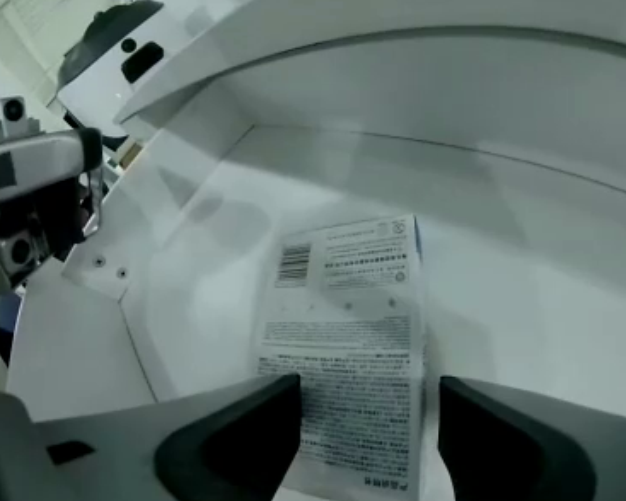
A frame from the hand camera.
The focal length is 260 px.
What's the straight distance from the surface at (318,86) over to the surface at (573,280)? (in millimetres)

215 mm.

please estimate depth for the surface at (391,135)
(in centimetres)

18.5 cm.

